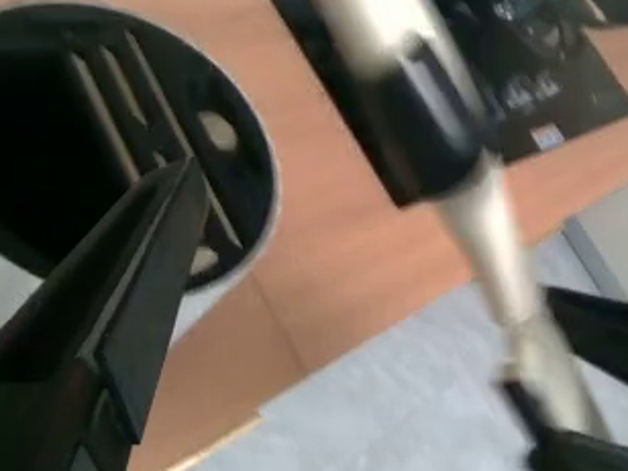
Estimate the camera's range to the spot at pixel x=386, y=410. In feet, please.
About 5.0 ft from the camera.
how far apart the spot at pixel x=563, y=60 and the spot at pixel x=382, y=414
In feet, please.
~3.0 ft
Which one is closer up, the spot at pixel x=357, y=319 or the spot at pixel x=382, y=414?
The nearer one is the spot at pixel x=357, y=319.
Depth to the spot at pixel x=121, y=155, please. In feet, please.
The spot at pixel x=121, y=155 sits about 0.8 ft away.
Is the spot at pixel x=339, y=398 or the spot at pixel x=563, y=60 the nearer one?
The spot at pixel x=563, y=60 is closest.
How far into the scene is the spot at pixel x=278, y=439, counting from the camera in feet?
Its depth is about 4.4 ft.
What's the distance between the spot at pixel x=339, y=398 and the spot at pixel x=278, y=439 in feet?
That's roughly 0.6 ft.
